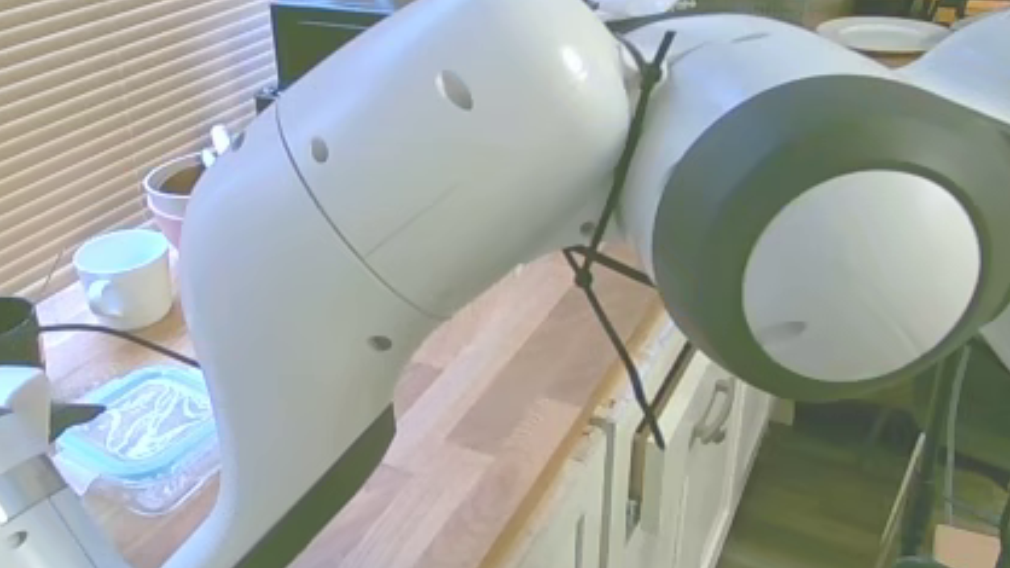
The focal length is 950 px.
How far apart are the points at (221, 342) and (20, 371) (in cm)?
31.6
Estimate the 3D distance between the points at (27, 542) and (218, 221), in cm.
19.4
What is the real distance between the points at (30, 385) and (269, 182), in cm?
36.1
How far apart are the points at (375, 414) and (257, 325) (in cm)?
6.4
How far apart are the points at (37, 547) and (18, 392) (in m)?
0.18
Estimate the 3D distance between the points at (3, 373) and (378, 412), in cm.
33.0
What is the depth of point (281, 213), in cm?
32.0
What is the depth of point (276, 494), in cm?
36.2
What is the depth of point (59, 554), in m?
0.43
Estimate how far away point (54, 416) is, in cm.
66.6
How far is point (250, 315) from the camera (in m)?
0.33
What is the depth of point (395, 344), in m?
0.34
